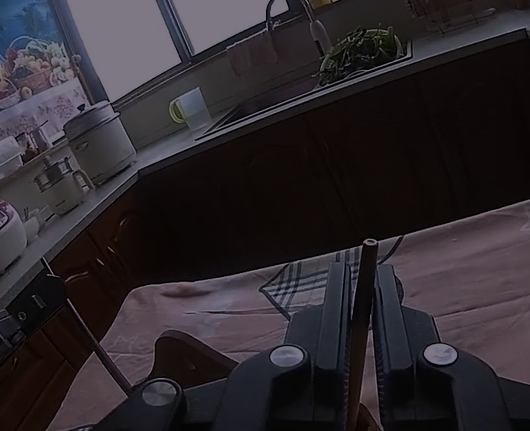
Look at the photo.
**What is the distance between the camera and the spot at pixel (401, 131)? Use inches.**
Approximately 46.1 inches

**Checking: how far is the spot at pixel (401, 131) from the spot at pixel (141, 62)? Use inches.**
Approximately 65.0 inches

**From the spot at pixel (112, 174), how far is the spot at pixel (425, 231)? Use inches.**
Approximately 59.1 inches

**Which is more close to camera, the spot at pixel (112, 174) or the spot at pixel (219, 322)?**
The spot at pixel (219, 322)

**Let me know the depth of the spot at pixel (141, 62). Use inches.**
Approximately 86.3 inches

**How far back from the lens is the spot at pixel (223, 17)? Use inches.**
Approximately 75.7 inches

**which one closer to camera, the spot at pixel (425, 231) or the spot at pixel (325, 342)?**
The spot at pixel (325, 342)

